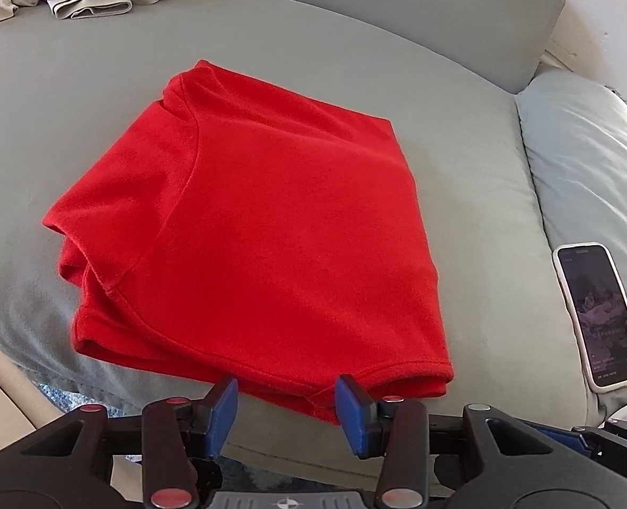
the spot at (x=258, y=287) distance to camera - 20 cm
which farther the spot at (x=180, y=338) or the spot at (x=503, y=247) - the spot at (x=503, y=247)
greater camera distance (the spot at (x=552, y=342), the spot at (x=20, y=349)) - the spot at (x=552, y=342)
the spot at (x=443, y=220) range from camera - 32 cm
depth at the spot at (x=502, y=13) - 53 cm
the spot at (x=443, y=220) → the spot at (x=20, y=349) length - 32 cm
